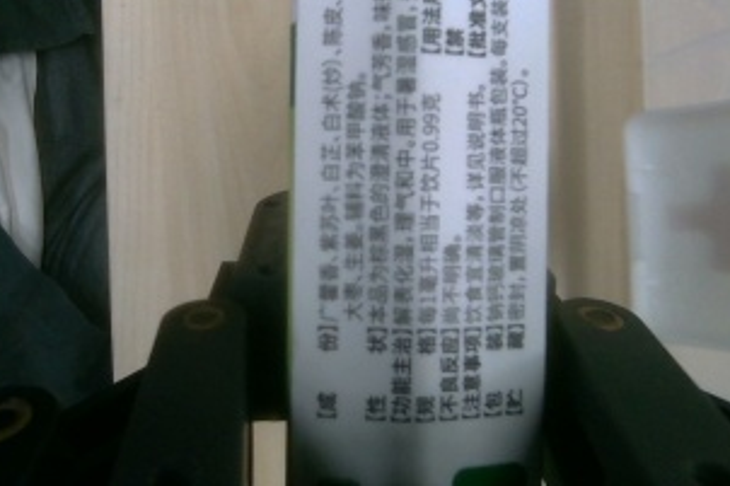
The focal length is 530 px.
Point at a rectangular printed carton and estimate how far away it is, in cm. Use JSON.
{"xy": [414, 197], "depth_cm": 6.2}
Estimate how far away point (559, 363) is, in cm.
7.0
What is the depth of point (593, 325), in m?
0.072
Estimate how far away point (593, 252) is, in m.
0.214
